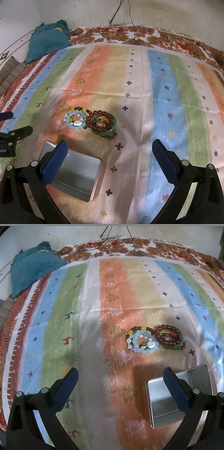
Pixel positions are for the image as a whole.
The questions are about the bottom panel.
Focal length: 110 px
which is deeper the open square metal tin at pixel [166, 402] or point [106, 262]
point [106, 262]

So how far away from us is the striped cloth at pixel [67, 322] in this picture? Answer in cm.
29 centimeters

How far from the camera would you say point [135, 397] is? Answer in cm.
19 centimeters

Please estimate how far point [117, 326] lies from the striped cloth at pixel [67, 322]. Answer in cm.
15 centimeters

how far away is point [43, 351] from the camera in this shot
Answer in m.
0.26 meters

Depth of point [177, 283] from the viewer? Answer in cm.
36 centimeters

